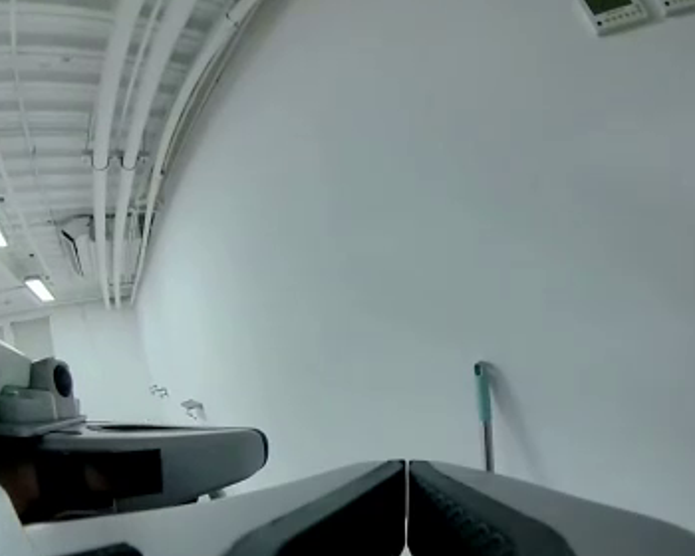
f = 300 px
closer to viewer pixel (652, 423) vs pixel (227, 400):
pixel (652, 423)
which nearer pixel (483, 419) vs pixel (650, 441):
pixel (650, 441)
the thin teal handle depth estimate:
44.7 cm
